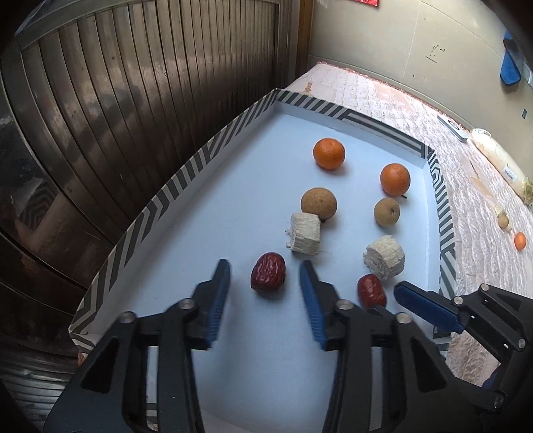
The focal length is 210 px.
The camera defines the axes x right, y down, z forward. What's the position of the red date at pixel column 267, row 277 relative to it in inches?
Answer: (0.1, 1.4, 4.7)
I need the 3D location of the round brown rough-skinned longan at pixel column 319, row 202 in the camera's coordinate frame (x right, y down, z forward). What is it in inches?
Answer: (1.6, -0.4, 5.6)
